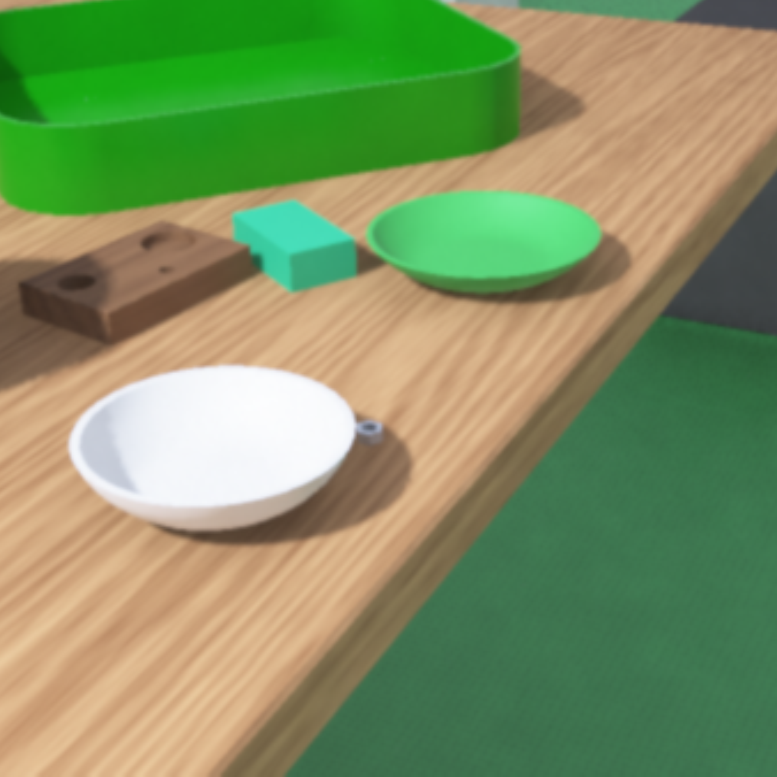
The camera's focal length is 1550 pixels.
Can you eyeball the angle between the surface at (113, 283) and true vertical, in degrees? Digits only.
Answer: 90
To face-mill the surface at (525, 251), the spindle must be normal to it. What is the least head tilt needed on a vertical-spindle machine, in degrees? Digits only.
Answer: 2
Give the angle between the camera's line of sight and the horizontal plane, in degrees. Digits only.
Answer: 28
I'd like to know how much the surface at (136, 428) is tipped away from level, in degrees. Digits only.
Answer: 48
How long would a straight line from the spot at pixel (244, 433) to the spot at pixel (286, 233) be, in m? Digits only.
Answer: 0.170
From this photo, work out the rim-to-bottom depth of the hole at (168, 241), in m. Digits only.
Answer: 0.005
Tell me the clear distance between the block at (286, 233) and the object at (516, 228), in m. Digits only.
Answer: 0.005
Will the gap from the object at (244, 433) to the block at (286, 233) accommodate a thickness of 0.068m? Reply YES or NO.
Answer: YES
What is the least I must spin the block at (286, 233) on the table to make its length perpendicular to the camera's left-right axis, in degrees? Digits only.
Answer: 30
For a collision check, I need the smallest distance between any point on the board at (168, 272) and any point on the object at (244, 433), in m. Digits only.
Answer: 0.087
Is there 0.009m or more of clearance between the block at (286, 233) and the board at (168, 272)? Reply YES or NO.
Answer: NO
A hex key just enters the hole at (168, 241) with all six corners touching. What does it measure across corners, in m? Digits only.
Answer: 0.027
